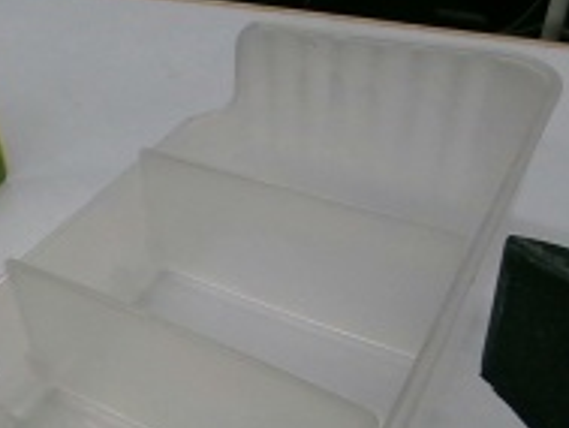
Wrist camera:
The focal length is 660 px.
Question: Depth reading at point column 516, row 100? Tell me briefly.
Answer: The z-distance from the camera to point column 516, row 100 is 239mm.

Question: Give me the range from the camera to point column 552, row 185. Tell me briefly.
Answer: The z-distance from the camera to point column 552, row 185 is 336mm.

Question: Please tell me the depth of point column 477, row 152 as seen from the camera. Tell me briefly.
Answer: From the viewpoint of this photo, point column 477, row 152 is 258mm away.

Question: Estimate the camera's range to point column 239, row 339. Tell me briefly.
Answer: The depth of point column 239, row 339 is 254mm.

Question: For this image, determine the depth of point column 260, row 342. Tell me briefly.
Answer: Point column 260, row 342 lies at roughly 254mm from the camera.

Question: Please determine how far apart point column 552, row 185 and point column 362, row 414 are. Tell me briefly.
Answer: As the crow flies, point column 552, row 185 to point column 362, row 414 is 216mm.

